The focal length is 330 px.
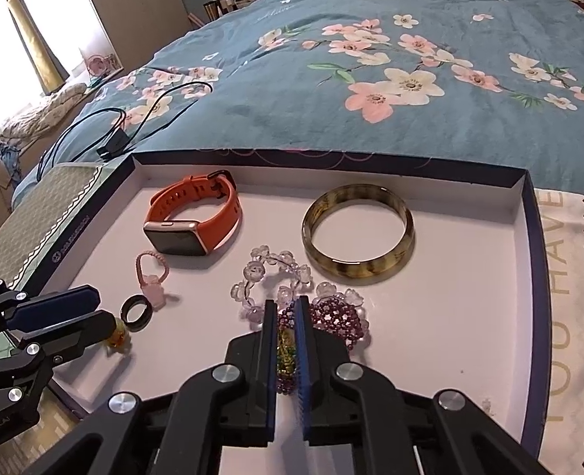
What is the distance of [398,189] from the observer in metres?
0.18

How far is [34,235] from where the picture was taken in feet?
0.93

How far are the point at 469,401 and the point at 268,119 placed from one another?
405 mm

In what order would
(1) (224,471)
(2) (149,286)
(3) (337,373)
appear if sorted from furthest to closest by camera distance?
(2) (149,286) > (1) (224,471) > (3) (337,373)

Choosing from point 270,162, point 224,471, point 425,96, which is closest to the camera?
point 224,471

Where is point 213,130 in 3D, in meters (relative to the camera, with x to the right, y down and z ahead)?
(-0.108, -0.148, 0.432)

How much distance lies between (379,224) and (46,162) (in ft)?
3.14

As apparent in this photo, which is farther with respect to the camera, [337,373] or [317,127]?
[317,127]

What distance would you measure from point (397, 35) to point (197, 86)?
1.574 ft

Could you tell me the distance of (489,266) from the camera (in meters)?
0.15

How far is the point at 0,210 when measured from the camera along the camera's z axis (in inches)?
54.32

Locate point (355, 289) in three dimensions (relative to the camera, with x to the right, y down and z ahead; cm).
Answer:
(3.2, 2.6, 16.1)

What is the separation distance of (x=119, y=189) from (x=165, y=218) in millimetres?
66

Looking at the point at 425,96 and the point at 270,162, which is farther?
the point at 425,96

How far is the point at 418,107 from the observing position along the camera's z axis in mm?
364

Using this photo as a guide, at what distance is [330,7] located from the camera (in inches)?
27.47

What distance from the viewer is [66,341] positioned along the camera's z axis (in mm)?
129

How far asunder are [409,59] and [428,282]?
17.71 inches

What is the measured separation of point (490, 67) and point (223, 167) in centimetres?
53.3

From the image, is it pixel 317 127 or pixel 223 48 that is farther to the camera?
pixel 223 48

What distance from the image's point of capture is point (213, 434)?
0.06m

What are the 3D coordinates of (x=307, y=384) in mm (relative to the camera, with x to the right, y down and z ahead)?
(4, 37, 78)

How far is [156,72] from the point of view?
2.897 ft
